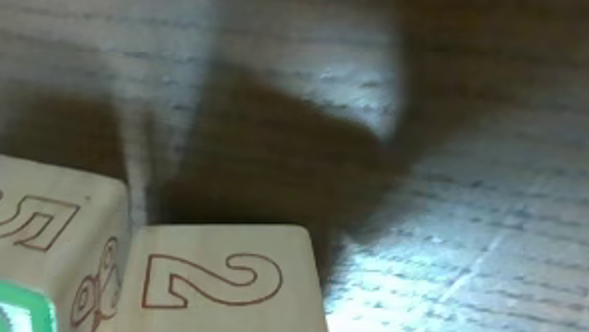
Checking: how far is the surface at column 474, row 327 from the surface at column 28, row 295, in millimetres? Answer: About 73 mm
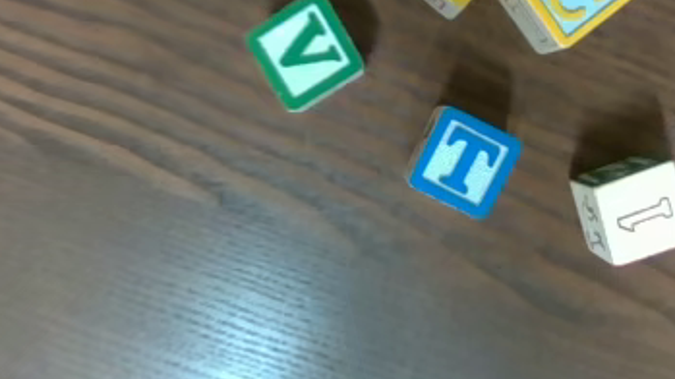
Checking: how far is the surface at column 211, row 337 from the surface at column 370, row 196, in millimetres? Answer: About 89 mm
